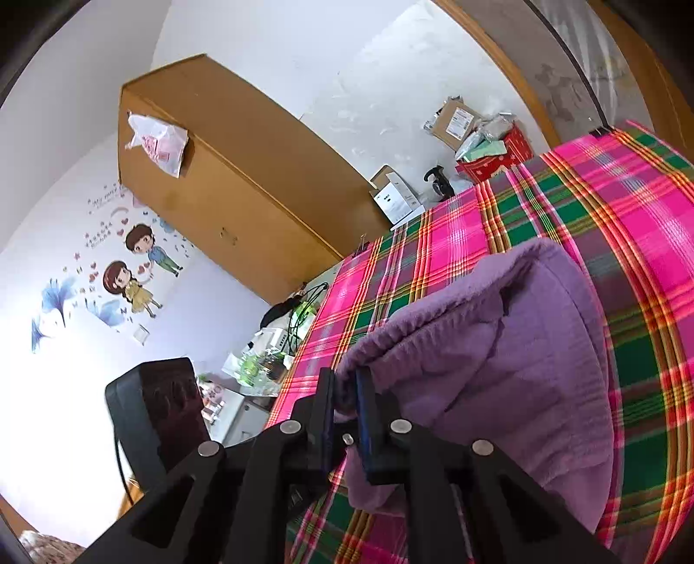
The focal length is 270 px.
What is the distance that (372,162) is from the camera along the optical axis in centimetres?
125.7

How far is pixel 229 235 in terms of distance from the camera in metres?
1.25

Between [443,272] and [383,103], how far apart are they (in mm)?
1078

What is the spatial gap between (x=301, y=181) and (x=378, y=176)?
0.45 meters

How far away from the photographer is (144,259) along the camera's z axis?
1300mm

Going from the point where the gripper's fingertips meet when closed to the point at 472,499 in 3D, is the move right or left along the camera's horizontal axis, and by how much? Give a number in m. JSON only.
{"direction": "right", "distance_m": 0.032}

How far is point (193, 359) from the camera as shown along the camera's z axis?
139.2cm

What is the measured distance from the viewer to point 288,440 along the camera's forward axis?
0.227 ft

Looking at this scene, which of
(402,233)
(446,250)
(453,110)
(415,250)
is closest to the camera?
(446,250)

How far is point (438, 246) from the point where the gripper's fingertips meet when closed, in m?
0.33

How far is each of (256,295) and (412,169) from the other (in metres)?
1.22

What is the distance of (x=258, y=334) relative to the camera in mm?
1129

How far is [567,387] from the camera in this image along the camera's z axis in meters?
0.11

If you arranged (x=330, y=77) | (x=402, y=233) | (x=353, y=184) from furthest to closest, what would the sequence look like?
1. (x=353, y=184)
2. (x=330, y=77)
3. (x=402, y=233)

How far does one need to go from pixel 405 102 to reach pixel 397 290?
1.04 m

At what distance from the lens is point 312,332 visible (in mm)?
564

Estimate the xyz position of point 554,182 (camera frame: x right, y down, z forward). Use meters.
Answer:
(0.291, -0.169, 0.253)

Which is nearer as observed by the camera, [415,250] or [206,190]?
[415,250]

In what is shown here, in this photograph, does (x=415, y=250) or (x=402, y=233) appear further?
(x=402, y=233)

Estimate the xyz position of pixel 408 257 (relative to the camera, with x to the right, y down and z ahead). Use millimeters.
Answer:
(111, -81, 449)

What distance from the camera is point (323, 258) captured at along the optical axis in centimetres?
115.3

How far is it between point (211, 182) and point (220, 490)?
4.001ft

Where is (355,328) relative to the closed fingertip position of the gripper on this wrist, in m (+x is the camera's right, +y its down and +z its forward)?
(0.018, 0.003, 0.311)

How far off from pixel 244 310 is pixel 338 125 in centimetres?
123.0

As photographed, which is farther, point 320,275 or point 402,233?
point 320,275

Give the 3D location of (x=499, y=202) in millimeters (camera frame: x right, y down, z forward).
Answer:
(236, -154, 333)

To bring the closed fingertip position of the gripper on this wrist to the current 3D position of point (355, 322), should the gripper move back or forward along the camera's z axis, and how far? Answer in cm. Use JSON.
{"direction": "forward", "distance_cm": 32.2}
